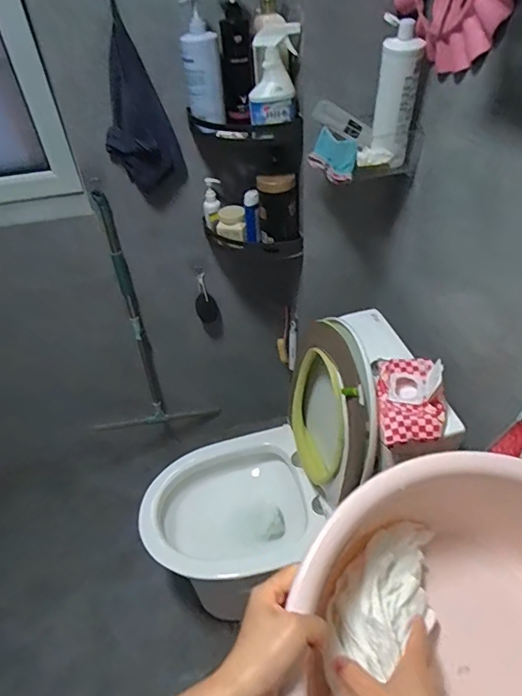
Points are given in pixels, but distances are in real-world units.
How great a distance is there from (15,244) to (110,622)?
1.142m

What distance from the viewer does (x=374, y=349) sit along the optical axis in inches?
44.03

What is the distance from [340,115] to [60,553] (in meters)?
1.527

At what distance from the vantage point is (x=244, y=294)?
57.35 inches

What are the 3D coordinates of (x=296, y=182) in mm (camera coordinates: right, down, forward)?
(81, -375, 1069)

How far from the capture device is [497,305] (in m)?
0.927

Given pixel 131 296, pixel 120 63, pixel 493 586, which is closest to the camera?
pixel 493 586

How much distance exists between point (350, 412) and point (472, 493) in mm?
357

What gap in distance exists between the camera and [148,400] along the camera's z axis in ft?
5.105

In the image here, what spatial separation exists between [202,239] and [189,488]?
2.255 feet

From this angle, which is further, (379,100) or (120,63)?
(120,63)

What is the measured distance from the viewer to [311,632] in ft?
1.234

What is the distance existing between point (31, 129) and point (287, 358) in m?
1.031

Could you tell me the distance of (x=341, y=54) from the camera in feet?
3.036

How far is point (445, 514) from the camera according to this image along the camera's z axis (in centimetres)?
55.4

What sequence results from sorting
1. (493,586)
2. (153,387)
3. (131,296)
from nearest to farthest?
(493,586) → (131,296) → (153,387)

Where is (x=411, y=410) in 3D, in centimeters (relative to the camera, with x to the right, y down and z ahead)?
(26.6, 11.0, 82.9)

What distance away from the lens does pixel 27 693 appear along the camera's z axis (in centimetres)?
134.7

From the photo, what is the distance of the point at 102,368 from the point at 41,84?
83.3cm

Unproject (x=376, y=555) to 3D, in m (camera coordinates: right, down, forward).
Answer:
(0.125, 0.224, 0.509)

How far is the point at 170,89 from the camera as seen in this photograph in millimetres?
1130

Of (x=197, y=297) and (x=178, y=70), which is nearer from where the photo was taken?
(x=178, y=70)

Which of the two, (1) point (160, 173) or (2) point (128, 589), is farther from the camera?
(2) point (128, 589)
